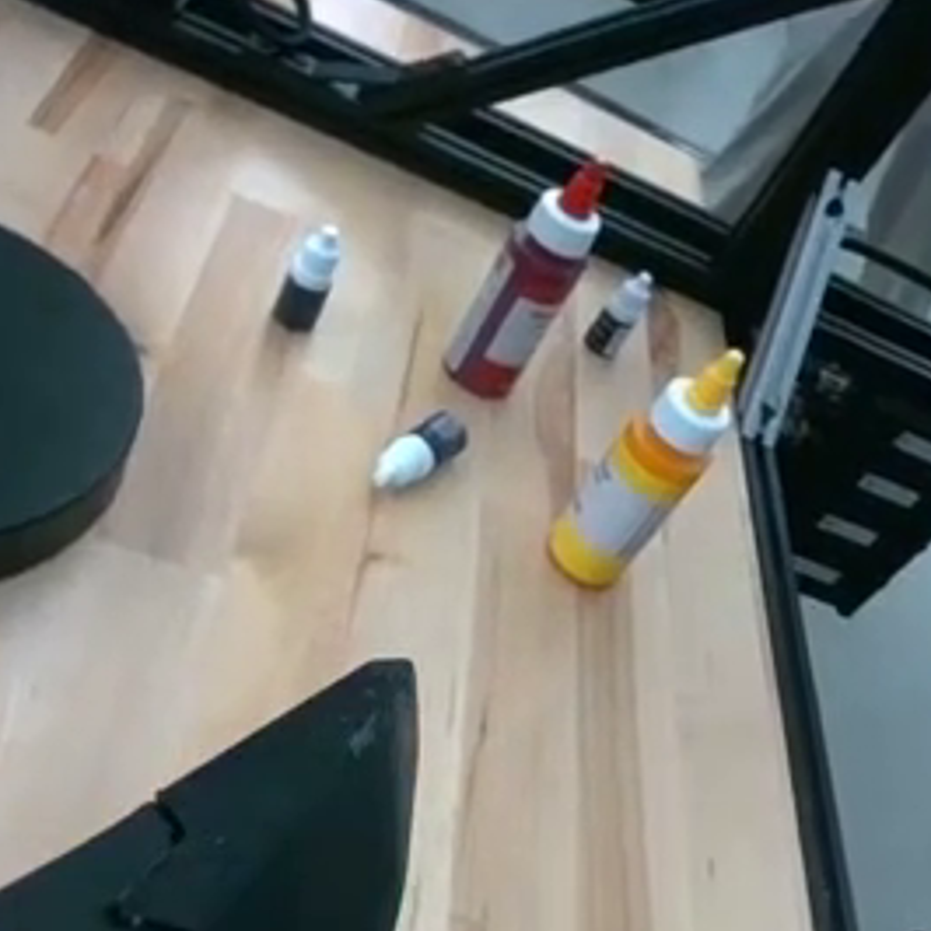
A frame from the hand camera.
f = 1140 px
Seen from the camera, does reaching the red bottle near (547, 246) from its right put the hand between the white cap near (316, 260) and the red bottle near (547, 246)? no
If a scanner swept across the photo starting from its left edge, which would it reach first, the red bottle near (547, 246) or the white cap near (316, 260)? the white cap
